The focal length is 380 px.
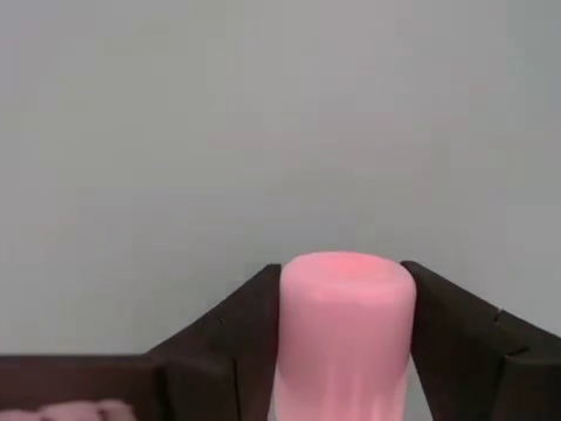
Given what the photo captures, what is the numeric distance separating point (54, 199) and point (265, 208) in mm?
72

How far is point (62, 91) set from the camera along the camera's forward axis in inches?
5.33

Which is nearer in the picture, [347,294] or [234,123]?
[347,294]

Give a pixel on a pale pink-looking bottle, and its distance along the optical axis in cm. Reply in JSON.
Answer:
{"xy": [344, 322], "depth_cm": 8.1}

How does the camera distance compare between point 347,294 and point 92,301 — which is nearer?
point 347,294

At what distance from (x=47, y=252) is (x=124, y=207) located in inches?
1.13

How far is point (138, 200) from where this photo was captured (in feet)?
0.434

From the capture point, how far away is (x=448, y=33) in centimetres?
14.4

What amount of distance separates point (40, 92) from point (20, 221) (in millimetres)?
45

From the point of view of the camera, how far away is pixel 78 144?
13.4 centimetres

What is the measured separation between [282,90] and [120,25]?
0.205 ft

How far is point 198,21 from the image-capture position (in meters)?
0.140

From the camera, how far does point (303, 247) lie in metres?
0.133

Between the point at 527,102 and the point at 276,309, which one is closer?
the point at 276,309

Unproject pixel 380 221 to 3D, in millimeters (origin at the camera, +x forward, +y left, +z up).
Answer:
(135, -36, -4)

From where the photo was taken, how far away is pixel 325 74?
140 mm

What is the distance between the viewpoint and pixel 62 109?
135mm

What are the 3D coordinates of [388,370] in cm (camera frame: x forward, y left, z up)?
(8.2, -2.4, -3.6)
